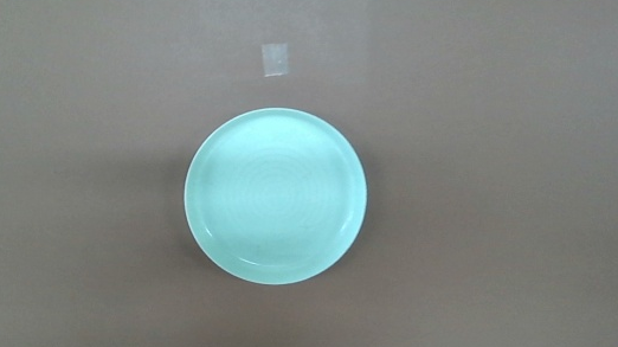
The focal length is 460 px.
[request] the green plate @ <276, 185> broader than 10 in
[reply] Nope.
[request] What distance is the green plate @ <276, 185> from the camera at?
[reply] 0.475 m.
